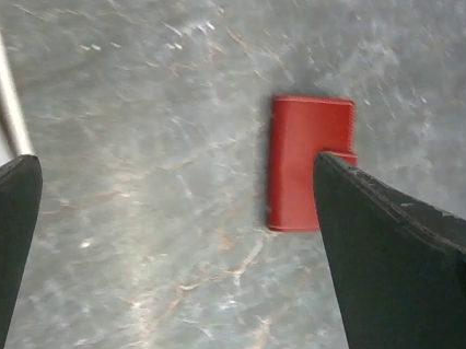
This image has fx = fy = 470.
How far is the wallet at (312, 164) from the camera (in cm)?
37.1
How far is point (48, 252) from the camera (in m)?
0.306
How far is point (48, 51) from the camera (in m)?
0.308
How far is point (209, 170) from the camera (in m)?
0.355
